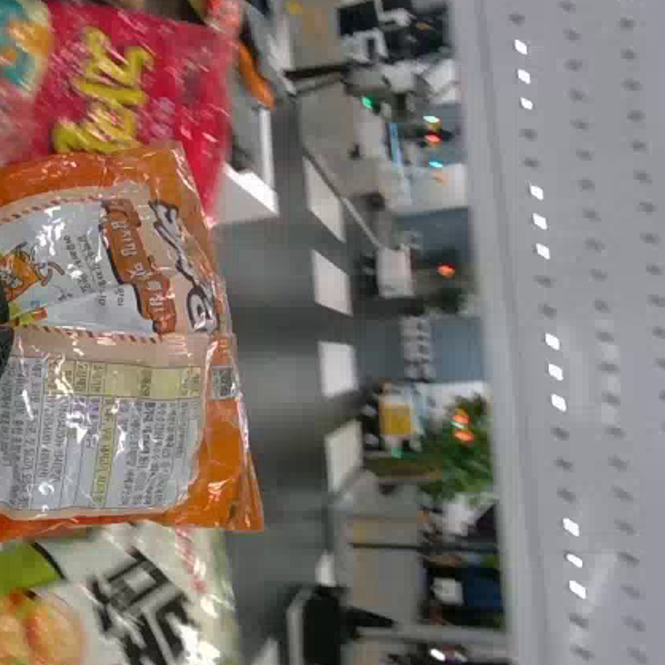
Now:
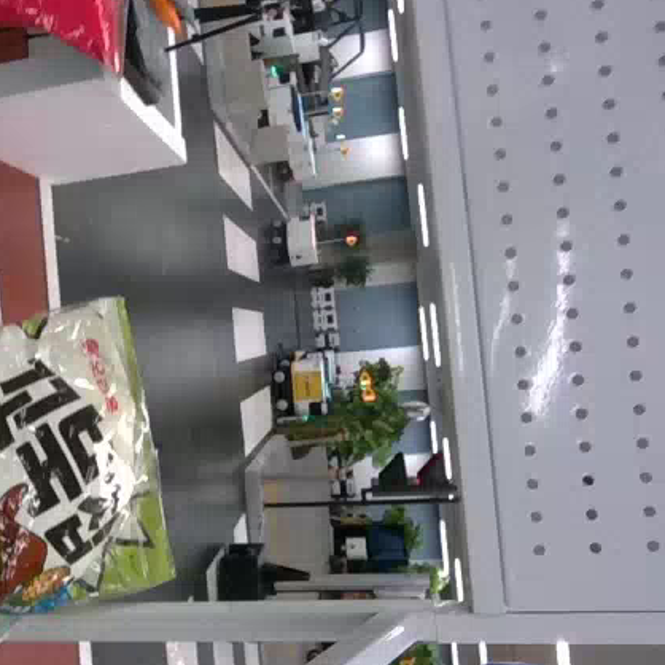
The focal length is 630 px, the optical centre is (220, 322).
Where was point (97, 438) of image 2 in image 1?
[184, 620]
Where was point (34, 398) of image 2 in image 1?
[132, 587]
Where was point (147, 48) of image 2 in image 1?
[240, 127]
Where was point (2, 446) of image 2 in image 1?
[105, 631]
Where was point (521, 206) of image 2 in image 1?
[576, 455]
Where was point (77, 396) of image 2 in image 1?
[169, 582]
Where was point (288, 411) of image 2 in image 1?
[377, 446]
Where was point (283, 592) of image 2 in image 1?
[367, 639]
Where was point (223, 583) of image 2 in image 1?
[306, 627]
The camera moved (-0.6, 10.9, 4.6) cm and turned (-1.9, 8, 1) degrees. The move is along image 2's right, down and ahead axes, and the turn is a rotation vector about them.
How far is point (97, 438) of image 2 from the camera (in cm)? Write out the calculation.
Same point in image 1: (184, 620)
Lens distortion: small
Corrected for the turn = (184, 620) rotated by (1.9, -8, -1) degrees = (101, 601)
Shift in y = 601 - 438 = 163 px
Pixels from centre = 601 - 322 = 279 px
Depth = (focal length * move down - pixels from centre * move ahead) / shift = (630 * 10.9 - 279 * 4.6) / 163 = (6867 - 1283.4) / 163 = 5583.6 / 163 = 34.3 cm
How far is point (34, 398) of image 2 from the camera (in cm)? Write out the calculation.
Same point in image 1: (132, 587)
Lens distortion: small
Corrected for the turn = (132, 587) rotated by (1.9, -8, -1) degrees = (46, 572)
Shift in y = 572 - 398 = 174 px
Pixels from centre = 572 - 322 = 250 px
Depth = (focal length * move down - pixels from centre * move ahead) / shift = (630 * 10.9 - 250 * 4.6) / 174 = (6867 - 1150) / 174 = 5717 / 174 = 32.9 cm
